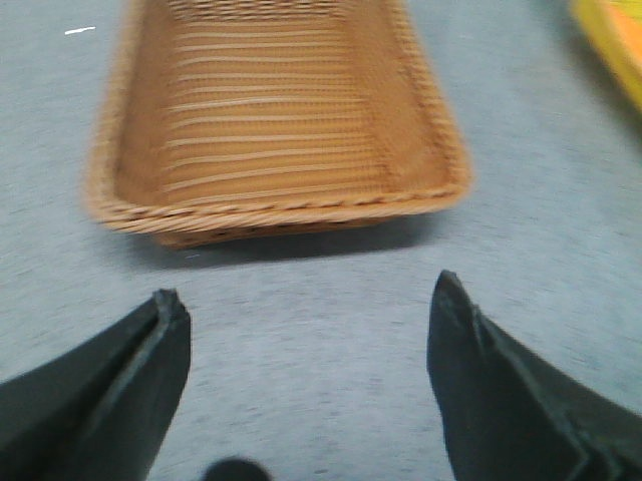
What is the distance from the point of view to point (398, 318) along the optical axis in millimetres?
326

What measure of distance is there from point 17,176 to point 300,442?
0.287 m

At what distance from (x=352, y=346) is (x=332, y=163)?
14.6 cm

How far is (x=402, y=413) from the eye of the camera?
11.30 inches

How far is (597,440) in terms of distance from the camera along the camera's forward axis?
2.50 inches

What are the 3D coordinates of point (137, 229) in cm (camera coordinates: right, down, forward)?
(-10.2, 0.6, 27.3)

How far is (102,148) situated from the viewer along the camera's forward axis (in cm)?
30.6

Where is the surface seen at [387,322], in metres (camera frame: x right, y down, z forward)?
(0.043, 0.068, 0.323)

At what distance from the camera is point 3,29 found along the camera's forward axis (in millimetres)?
493

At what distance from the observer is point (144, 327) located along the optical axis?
92mm

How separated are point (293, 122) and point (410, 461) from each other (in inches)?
10.60

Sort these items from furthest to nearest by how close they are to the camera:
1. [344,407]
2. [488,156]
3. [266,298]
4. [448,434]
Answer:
1. [488,156]
2. [266,298]
3. [344,407]
4. [448,434]

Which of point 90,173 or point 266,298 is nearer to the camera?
point 90,173

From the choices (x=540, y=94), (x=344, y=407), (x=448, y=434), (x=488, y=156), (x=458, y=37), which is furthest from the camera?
(x=458, y=37)

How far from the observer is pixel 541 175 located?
1.383 ft

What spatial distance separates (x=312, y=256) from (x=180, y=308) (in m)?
0.248

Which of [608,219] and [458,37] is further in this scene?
[458,37]

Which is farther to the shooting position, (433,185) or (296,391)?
(433,185)

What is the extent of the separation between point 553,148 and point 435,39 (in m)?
0.187

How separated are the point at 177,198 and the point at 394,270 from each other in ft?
0.541

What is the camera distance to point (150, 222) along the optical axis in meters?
0.274

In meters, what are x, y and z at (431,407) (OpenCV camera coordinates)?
(0.065, 0.111, 0.291)

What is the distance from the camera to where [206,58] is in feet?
1.532
